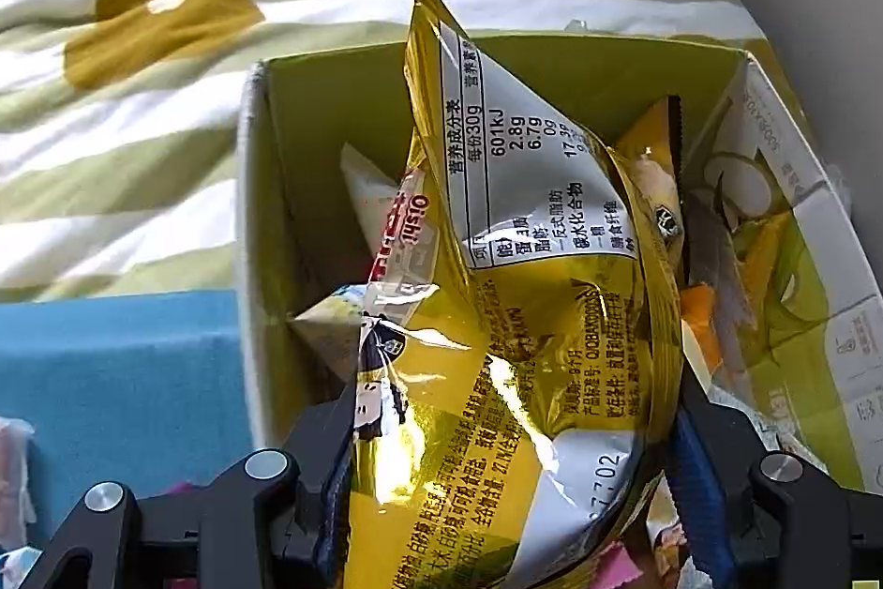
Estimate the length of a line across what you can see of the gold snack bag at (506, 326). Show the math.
True span ≈ 5.4 cm
Edges: (365, 312), (680, 345)
Apparent span = √((680 − 365)² + (345 − 312)²) = 317 px
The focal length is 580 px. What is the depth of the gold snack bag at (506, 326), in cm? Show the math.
Depth = focal length × true span / apparent span = 580 × 5.4 / 317 = 9.9 cm
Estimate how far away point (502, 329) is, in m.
0.09
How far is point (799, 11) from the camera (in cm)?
83.6
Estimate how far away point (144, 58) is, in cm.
50.0
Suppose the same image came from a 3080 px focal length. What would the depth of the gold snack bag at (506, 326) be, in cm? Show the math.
Depth = focal length × true span / apparent span = 3080 × 5.4 / 317 = 52.5 cm
